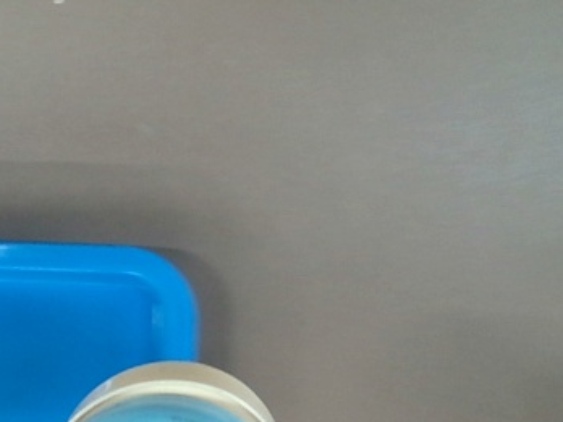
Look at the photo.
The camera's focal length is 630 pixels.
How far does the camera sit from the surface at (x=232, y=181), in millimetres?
340 millimetres
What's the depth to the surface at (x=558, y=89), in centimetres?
34.1 centimetres
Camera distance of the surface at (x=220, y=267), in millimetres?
342 millimetres
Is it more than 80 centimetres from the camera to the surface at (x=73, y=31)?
no
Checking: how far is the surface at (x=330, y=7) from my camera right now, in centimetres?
33.7 centimetres
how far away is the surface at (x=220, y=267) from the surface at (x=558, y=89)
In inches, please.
7.7 inches
